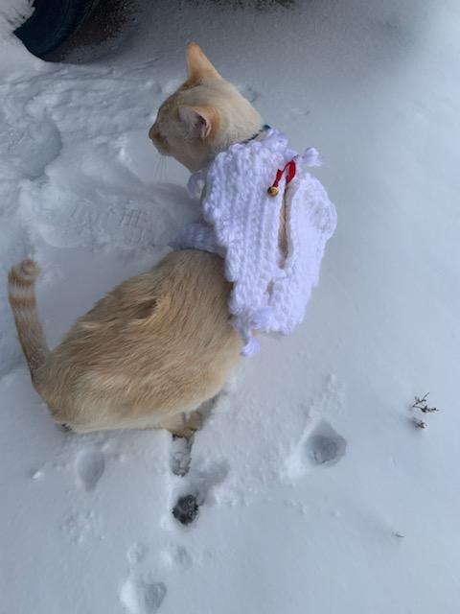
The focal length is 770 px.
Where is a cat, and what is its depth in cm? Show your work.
Position in the image: (152, 308)
Edge pixels: (101, 429), (224, 81)
Size in the image = sqrt((224 - 101)^2 + (429 - 81)^2) = 369 px
Real size: about 36.0 cm
Depth = focal length * real size / size in the image = 770 * 36.0 / 369 = 75.1 cm
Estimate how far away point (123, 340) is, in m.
0.726
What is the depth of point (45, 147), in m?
1.066
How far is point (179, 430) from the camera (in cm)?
83.4
